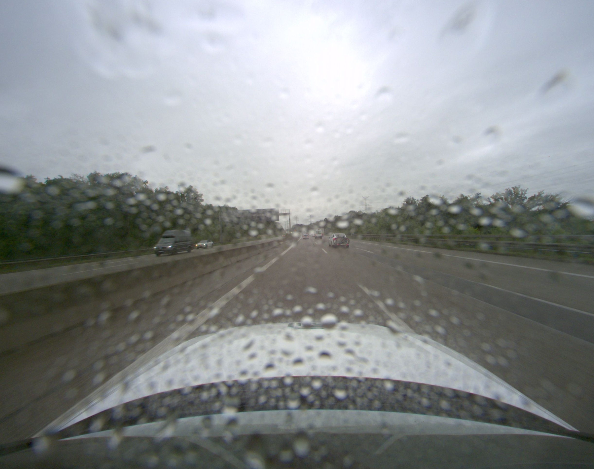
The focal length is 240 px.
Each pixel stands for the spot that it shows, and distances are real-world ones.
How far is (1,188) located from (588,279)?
130 metres

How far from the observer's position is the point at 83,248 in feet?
251

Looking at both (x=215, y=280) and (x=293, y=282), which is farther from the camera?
(x=215, y=280)

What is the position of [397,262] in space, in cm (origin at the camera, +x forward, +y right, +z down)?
(1187, 514, 141)

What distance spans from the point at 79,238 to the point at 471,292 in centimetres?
9602

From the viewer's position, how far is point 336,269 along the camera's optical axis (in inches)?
402

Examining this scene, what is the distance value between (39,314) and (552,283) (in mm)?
11560

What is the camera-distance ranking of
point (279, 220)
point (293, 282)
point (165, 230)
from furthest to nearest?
point (165, 230), point (279, 220), point (293, 282)

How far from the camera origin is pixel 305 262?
12929 millimetres

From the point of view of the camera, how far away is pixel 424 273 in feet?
28.5

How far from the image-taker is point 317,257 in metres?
15.8

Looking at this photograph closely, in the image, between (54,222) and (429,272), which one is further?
(54,222)

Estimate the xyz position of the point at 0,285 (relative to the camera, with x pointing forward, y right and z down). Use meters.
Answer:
(11.14, -13.43, 2.28)

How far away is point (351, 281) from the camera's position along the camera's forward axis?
292 inches

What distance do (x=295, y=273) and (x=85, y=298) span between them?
19.7 ft

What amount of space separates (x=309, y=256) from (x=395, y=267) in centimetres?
672

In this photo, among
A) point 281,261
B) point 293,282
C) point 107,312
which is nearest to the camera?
point 107,312

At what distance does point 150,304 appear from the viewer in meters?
5.73

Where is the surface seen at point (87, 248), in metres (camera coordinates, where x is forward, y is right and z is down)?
(73.27, -63.07, 4.28)

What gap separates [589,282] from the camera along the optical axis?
6408 mm

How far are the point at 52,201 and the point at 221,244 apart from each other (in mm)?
65339

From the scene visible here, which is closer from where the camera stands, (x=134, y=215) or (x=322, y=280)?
(x=322, y=280)

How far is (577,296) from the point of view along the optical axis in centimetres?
509
